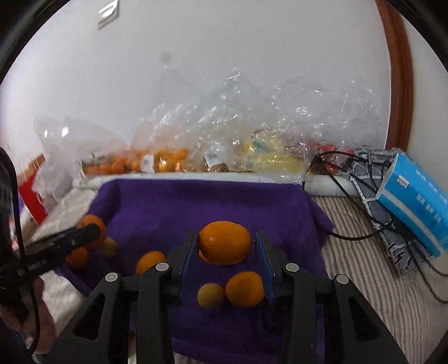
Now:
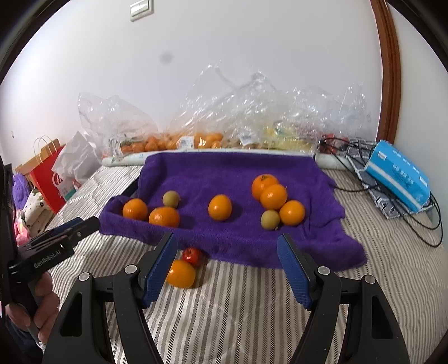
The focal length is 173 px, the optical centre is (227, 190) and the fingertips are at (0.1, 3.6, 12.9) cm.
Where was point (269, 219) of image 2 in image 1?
[211, 296]
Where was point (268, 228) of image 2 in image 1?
[208, 309]
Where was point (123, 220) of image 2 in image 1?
[66, 269]
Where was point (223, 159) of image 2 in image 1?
[179, 188]
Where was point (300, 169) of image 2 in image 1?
[279, 205]
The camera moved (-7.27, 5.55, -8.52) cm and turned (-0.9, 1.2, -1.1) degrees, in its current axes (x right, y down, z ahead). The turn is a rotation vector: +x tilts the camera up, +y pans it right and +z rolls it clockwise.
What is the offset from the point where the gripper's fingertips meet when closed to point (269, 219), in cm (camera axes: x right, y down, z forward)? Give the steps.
Same point in image 1: (211, 296)
Lens distortion: too large to triangulate
Depth by eye: about 21.1 cm
Right of the camera: about 5.3 cm
Down from the camera: about 3.7 cm
Offset = (right, down, depth) - fingertips = (5.3, 3.7, 21.1) - (0.1, 3.6, 12.9) = (5.2, 0.1, 8.2) cm
Would the fingertips close on that exact spot? no
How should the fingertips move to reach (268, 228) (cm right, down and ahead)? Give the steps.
Same point in image 1: (208, 309)
Lens distortion: too large to triangulate
Depth by eye: about 21.3 cm
Right of the camera: about 5.2 cm
Down from the camera: about 4.8 cm
Offset = (right, down, depth) - fingertips = (5.2, 4.8, 21.3) - (0.1, 3.6, 12.9) = (5.1, 1.2, 8.4) cm
Would the fingertips close on that exact spot? no
